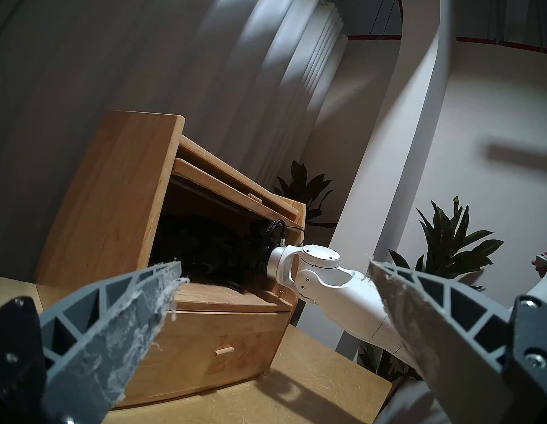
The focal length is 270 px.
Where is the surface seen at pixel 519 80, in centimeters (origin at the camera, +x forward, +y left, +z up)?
(152.6, -177.0, 91.7)

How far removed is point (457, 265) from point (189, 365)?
1343 millimetres

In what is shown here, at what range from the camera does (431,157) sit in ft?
5.575

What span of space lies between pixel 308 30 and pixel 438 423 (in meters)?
2.656

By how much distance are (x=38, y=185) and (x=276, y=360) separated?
0.949 meters

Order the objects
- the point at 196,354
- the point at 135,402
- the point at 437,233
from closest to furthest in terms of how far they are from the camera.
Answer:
the point at 135,402
the point at 196,354
the point at 437,233

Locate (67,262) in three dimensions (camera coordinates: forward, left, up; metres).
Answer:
(0.414, 0.340, -0.087)

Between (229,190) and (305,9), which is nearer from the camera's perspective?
(229,190)

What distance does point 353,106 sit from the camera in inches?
84.66

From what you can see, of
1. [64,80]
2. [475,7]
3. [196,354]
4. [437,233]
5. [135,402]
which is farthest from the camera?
[475,7]

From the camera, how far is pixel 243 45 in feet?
4.605

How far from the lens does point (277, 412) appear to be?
46.9cm

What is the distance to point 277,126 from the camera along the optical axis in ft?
5.751

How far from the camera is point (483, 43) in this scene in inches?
66.85

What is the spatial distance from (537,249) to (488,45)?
156.1 centimetres

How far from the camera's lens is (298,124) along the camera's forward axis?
1.977 meters

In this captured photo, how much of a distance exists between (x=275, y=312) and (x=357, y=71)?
7.619 feet

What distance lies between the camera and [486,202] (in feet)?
4.948

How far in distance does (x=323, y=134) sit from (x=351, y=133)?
0.764ft

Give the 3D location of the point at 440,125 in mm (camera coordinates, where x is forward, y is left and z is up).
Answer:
(1719, -1161, 592)

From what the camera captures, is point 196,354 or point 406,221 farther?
point 406,221

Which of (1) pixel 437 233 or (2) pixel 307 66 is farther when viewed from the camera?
(2) pixel 307 66

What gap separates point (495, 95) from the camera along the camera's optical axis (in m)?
1.591
